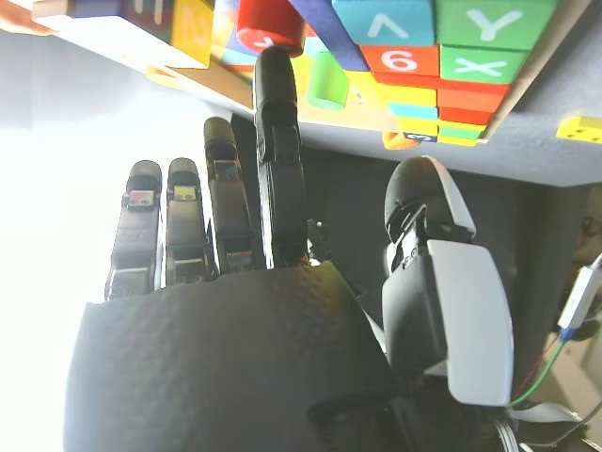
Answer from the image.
**Please estimate how far point <161, 41> lies from point <596, 62>. [centimetres] Tell me briefly.**
In the real scene, point <161, 41> and point <596, 62> are separated by 22.7 cm, point to point.

**Point <67, 81> and point <533, 262>: which of them is farther from the lens? Tell me briefly.**
In this photo, of point <67, 81> and point <533, 262>, the more distant one is point <533, 262>.

**Based on this photo, what's the distance between point <37, 201> and point <126, 159>, in centimetres? Tell me briefly.**
As the crow flies, point <37, 201> to point <126, 159> is 11.9 cm.

**I'd like the distance from the camera to point <570, 121>. [centimetres] Tell me briefly.**
From the viewpoint of this photo, point <570, 121> is 22.8 cm away.

**How far apart, point to point, are point <67, 81> and point <533, 262>, in centimetres? Tell me briefly.**
The distance separating point <67, 81> and point <533, 262> is roughly 110.4 cm.

**What's the z-distance of point <596, 62> from the camera, in centimetres? Tell me briefly.**
Looking through the camera, point <596, 62> is about 14.6 cm away.

**is point <37, 201> closer than 20 cm to the camera
Reply YES or NO.**
NO

